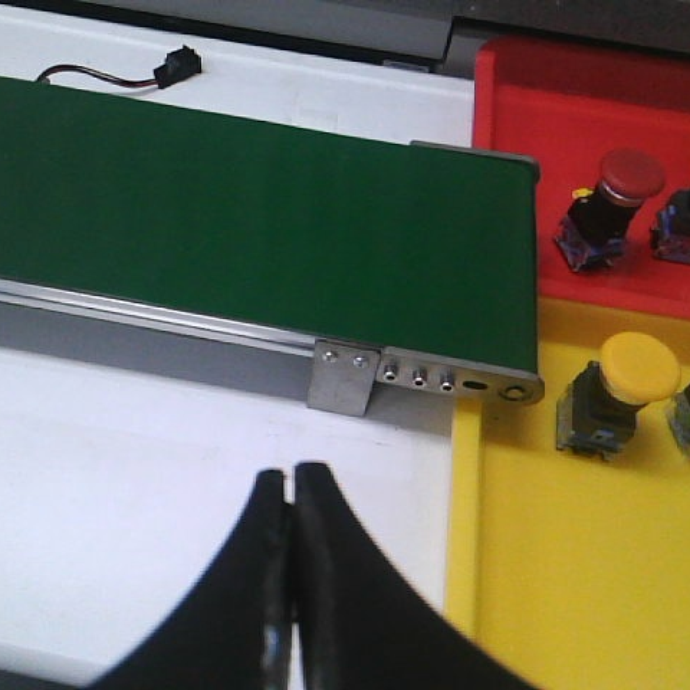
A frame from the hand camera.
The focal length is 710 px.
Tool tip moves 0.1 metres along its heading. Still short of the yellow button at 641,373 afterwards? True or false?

True

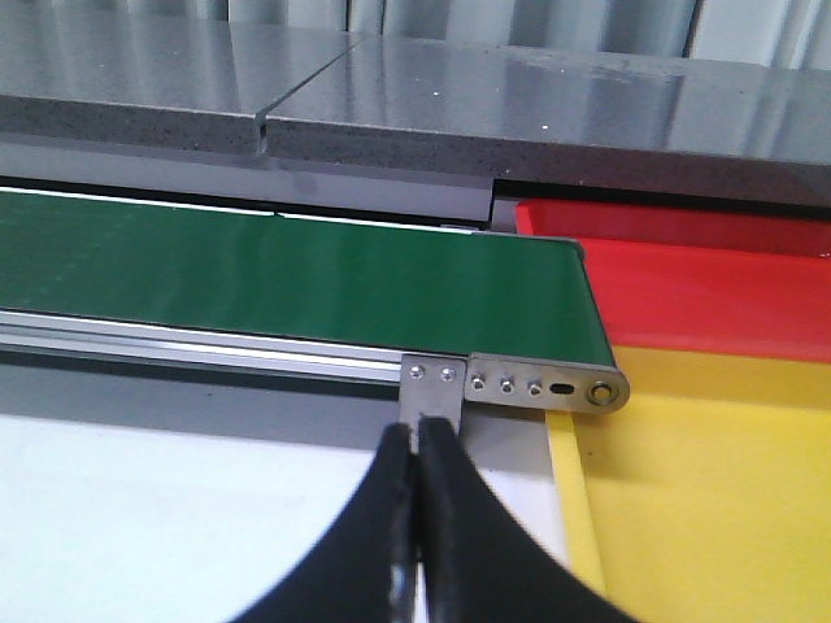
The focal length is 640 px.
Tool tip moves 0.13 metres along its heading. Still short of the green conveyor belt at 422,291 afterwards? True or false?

True

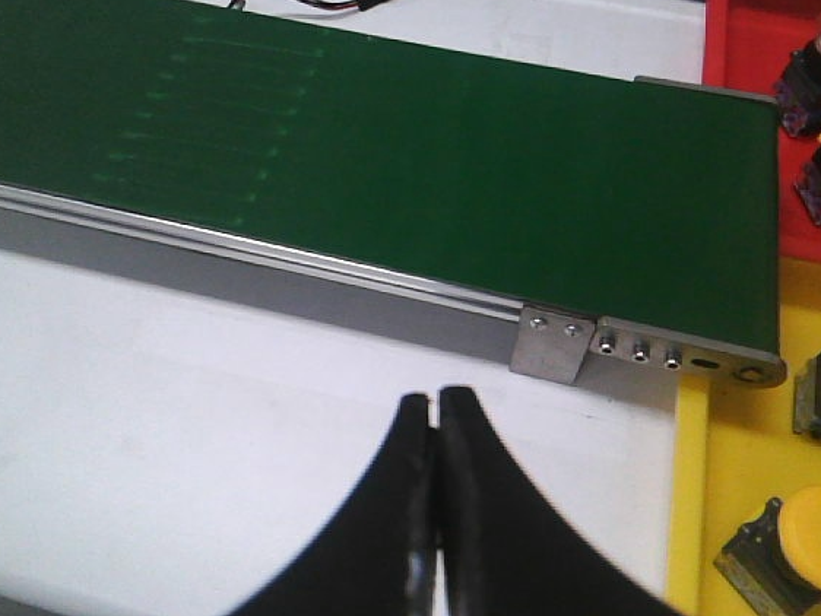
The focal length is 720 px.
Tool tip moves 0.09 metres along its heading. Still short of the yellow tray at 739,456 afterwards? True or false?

True

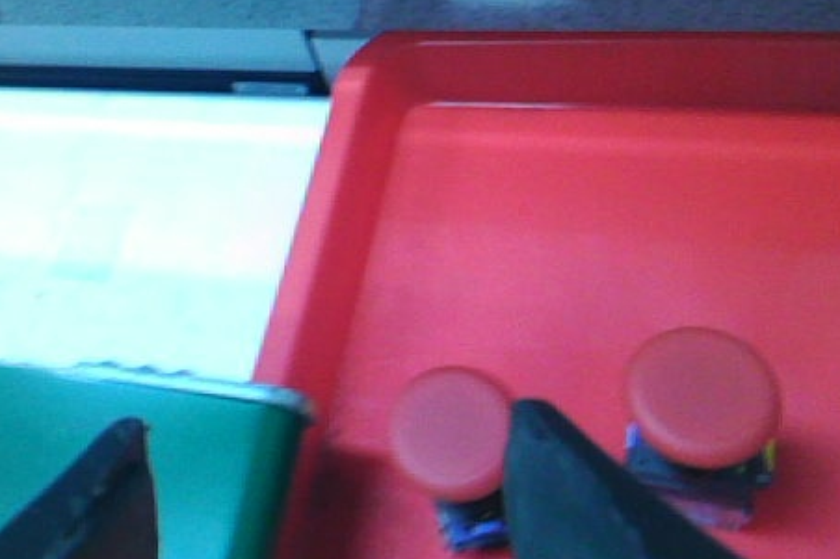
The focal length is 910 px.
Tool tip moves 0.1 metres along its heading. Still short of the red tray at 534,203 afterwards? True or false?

True

